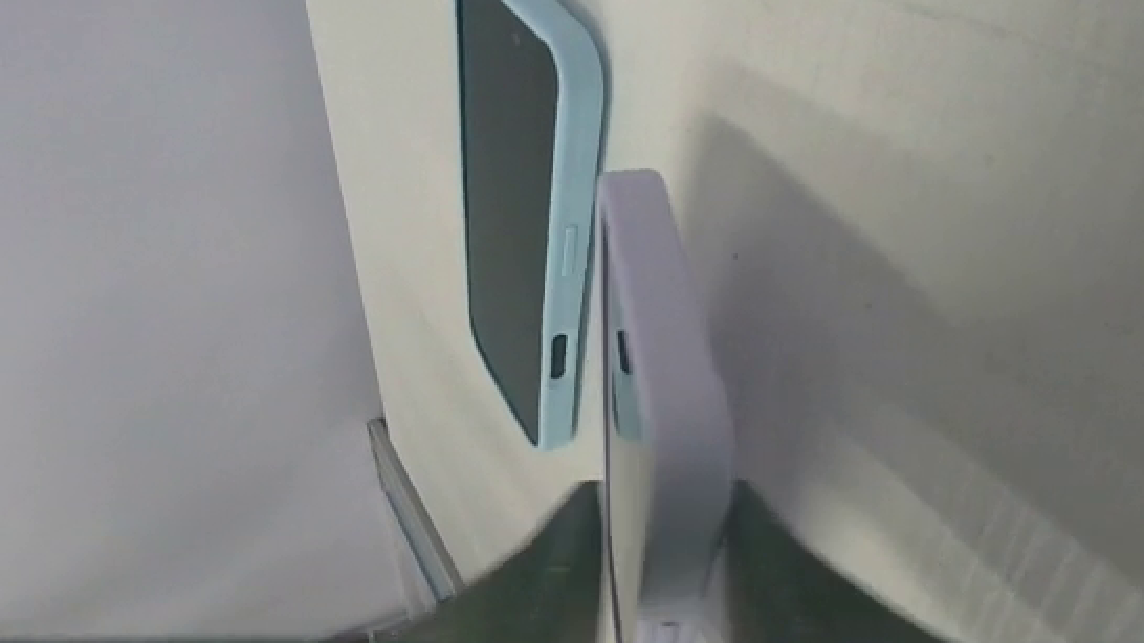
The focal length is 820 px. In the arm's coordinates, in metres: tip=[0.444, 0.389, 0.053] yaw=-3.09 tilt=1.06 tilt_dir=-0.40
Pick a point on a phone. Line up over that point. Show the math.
Phone: pixel (529, 61)
Spot straight below the gripper: (814, 439)
Gap right in the picture ≈ -0.099 m
Gap up in the picture ≈ 0.064 m
Picture right, in the arm's axes = (cos(yaw), sin(yaw)) = (cos(-3.09), sin(-3.09)) = (-0.999, -0.052)
Picture up, in the arm's axes = (-sin(yaw), cos(yaw)) = (0.052, -0.999)
Move = gap right * picture right + gap up * picture up = -0.099 * (-0.999, -0.052) + 0.064 * (0.052, -0.999) = (0.102, -0.059) m
Target = tip + move = (0.444, 0.389) + (0.102, -0.059) = (0.546, 0.330) m
Distance to move = sqrt(0.102^2 + (-0.059)^2) = 0.118 m
Lined up to begin with (within 0.02 m)? 0.118 >= 0.02, so no
